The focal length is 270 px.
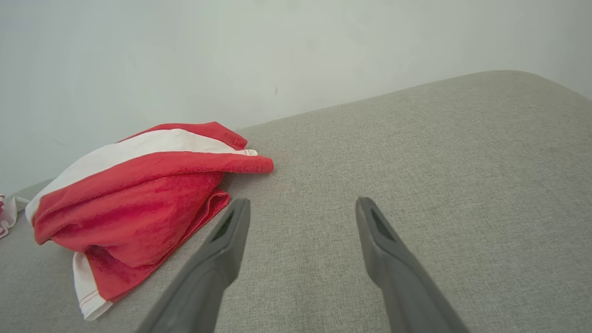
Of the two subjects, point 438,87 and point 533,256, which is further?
point 438,87

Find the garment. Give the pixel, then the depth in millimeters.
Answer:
[137, 199], 237 millimeters

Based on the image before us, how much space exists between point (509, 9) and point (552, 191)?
1.501 ft

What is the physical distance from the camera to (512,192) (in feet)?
0.680

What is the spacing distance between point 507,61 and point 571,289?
54.8 centimetres

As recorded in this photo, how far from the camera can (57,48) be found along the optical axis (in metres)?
0.547

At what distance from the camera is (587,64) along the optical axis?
0.512 metres

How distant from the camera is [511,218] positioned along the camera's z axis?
190 mm

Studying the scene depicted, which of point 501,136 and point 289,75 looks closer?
point 501,136

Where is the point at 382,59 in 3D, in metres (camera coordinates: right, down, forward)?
(0.176, -0.217, 0.537)

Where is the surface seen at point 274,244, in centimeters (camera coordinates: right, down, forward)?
(-1.8, 6.7, 22.6)

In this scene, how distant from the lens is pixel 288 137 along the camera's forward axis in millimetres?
373

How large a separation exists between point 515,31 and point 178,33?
0.656 metres

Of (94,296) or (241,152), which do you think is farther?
(241,152)

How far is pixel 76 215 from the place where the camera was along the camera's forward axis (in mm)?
241

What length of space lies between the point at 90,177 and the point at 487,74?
0.561 m

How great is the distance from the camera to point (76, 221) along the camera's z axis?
0.239m

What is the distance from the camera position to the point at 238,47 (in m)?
0.536
